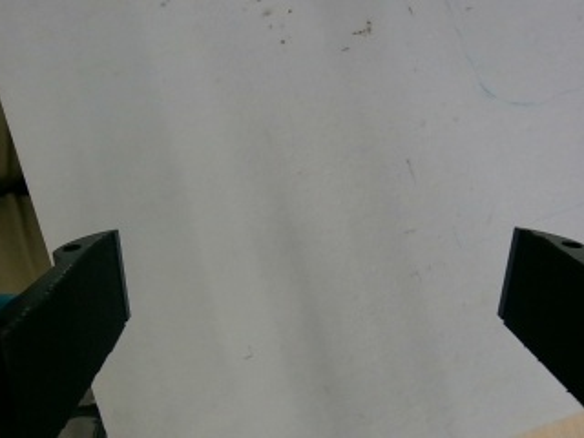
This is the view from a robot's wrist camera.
Q1. What's the depth of point (179, 81) in this frame? Tell me briefly.
A1. The range from the camera to point (179, 81) is 10.0in.

Q2. need distance point (484, 61) to the bare white sheet near (322, 210)
Tell me briefly.
A2. Straight-line distance, point (484, 61) to the bare white sheet near (322, 210): 5.8in.

